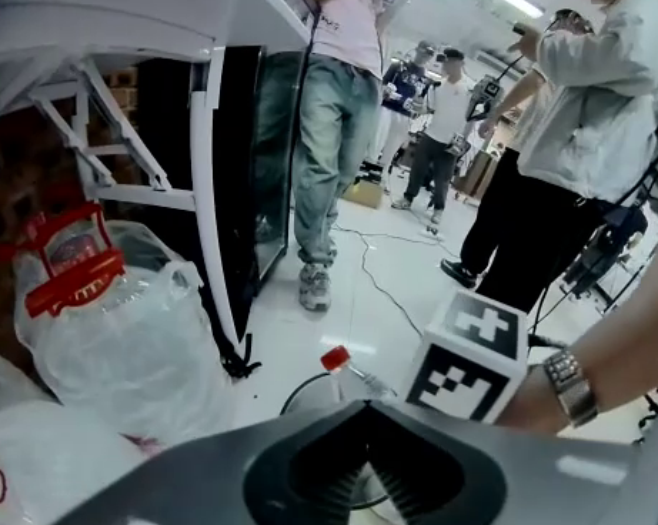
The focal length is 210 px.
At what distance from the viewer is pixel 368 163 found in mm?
1817

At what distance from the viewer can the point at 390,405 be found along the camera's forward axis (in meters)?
0.085

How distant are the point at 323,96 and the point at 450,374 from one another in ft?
2.799

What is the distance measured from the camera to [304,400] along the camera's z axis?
1.732ft

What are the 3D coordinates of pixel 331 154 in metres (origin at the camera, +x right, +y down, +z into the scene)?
(0.004, -0.392, 0.762)

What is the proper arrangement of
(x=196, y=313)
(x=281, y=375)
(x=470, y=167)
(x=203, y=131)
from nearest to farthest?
(x=203, y=131)
(x=196, y=313)
(x=281, y=375)
(x=470, y=167)

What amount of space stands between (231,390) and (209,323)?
295 mm

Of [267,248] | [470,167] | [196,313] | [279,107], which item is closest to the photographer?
[196,313]

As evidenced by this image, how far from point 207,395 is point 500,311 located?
16.50 inches

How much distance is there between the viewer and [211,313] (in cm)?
46.6

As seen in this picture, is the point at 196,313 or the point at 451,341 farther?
the point at 196,313

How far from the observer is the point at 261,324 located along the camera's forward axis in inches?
28.85

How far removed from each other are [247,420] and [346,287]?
66.0 centimetres

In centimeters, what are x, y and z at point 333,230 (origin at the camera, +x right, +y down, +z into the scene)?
(2.6, -21.1, 141.8)

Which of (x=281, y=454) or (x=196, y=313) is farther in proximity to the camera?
(x=196, y=313)

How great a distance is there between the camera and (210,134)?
28.1 cm

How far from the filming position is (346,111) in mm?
731

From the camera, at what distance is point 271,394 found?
21.20 inches

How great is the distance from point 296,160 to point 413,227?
1305 mm

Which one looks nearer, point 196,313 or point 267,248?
point 196,313

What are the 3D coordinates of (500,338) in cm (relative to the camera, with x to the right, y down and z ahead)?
(10.2, 4.3, 9.9)

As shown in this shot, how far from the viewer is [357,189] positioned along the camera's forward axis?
76.00 inches

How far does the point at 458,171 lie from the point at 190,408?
14.545 ft
